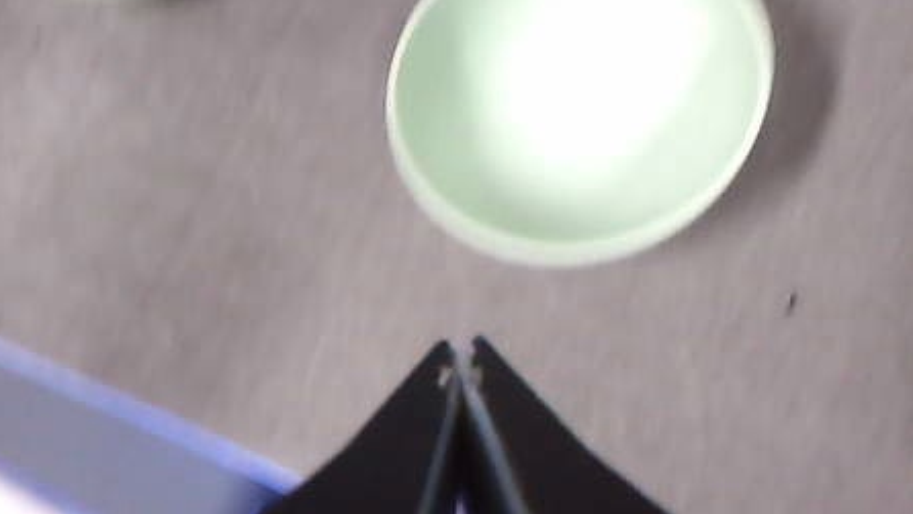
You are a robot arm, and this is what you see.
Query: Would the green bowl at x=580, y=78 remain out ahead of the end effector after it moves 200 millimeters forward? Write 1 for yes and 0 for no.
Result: 1
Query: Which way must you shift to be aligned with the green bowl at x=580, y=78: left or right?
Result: Right.
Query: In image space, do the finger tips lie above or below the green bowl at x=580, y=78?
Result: Below.
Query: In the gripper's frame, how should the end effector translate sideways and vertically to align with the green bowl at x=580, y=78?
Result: Right: 50 millimeters, down: 25 millimeters.
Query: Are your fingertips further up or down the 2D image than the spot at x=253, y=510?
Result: Up.
